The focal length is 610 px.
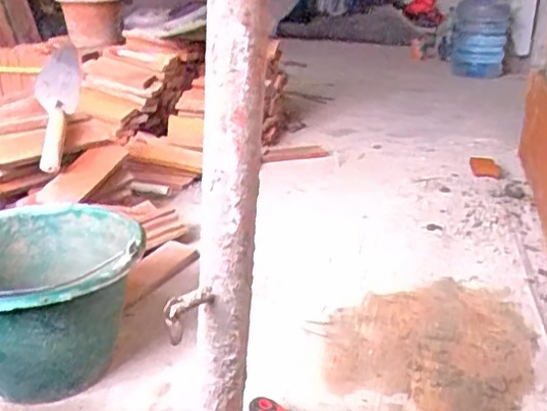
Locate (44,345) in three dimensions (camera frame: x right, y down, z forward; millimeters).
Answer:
(-257, 156, 683)

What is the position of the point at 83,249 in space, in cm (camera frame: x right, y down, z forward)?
(-27.3, 6.3, 87.2)

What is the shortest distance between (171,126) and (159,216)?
2.132 feet

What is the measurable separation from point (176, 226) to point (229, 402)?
2.201ft

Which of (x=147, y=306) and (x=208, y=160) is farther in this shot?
(x=147, y=306)

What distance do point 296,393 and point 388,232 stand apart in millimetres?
567

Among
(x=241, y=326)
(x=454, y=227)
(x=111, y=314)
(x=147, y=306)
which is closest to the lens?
(x=241, y=326)

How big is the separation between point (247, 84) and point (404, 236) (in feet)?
2.881

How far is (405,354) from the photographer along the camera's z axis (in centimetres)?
85.2

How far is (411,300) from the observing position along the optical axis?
1.000 m

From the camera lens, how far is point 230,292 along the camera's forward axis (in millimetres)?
490

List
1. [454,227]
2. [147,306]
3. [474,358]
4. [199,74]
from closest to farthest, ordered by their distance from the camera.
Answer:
[474,358]
[147,306]
[454,227]
[199,74]

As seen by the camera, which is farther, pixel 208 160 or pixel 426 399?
pixel 426 399

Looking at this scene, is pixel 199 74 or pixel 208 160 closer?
pixel 208 160

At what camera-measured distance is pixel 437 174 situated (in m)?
1.555

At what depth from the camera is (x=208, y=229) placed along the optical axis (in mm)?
490

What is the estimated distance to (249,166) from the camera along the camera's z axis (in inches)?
17.93

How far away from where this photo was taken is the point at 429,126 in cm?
257.1

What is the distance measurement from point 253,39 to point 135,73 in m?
1.537

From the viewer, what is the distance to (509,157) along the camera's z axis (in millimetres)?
2027

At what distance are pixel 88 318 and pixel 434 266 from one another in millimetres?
655

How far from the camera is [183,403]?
2.461 ft

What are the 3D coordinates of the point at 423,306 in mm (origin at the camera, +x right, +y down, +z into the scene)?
(241, 162, 977)
